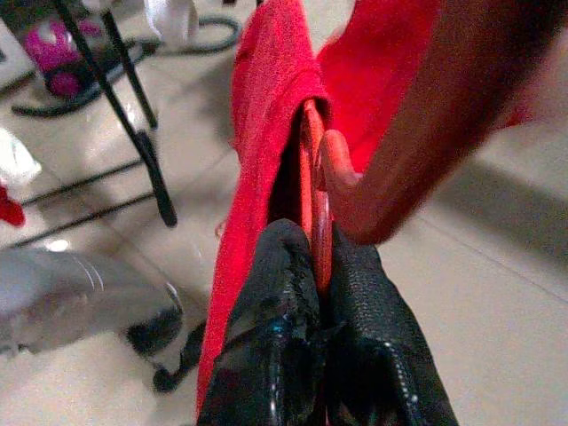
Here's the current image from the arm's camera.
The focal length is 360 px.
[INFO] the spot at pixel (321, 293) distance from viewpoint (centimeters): 6.9
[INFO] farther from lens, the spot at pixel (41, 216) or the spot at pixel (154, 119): spot at pixel (154, 119)
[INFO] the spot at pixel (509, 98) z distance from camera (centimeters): 4.6
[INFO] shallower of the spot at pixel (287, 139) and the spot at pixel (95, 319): spot at pixel (287, 139)
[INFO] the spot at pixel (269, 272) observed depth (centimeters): 6.4
